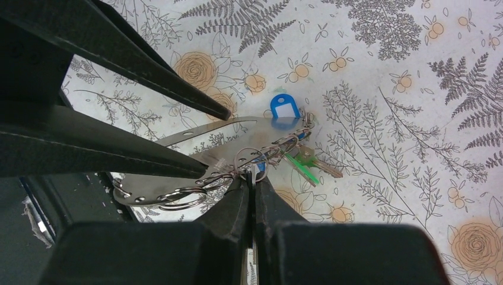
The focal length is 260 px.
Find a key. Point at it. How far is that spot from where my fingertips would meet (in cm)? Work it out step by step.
Where the fingertips would meet: at (252, 177), depth ≈ 14.9 cm
Key: at (306, 157), depth ≈ 22.5 cm
Forward = object depth - fingertip depth = 22.5 - 14.9 = 7.6 cm
Right of the fingertips ≈ 4.7 cm
Down from the fingertips ≈ -0.8 cm
Distance = √(forward² + right² + down²) = √(7.6² + 4.7² + (-0.8)²) = 9.0 cm
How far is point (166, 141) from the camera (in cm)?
23.1
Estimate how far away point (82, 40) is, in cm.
7.2
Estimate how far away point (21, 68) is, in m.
0.097
